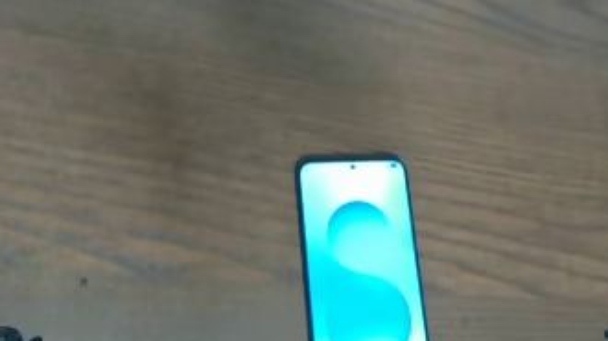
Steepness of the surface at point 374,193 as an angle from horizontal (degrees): 2
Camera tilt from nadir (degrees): 21
